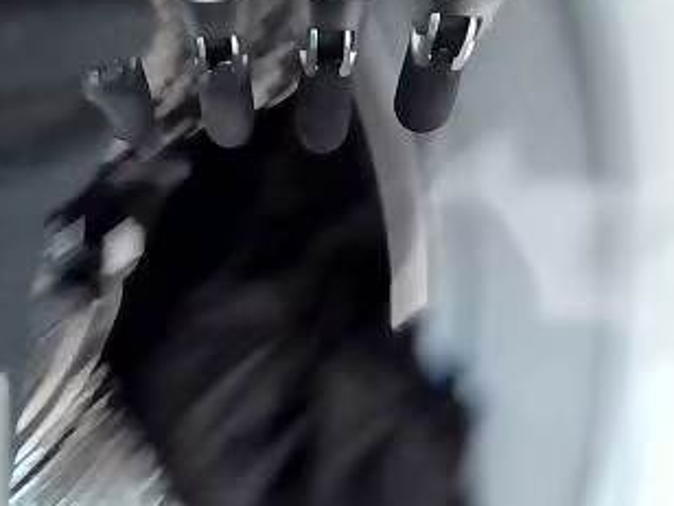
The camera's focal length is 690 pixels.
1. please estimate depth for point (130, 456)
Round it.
Approximately 17 cm.
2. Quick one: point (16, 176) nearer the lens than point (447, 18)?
Yes.
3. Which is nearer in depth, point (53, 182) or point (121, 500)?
Should be point (53, 182).
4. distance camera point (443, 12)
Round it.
Its depth is about 13 cm.
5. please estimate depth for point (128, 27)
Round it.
Somewhere near 6 cm.
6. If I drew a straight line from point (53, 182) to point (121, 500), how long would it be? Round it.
Looks like 13 cm.
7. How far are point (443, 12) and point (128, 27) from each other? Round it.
I get 8 cm.
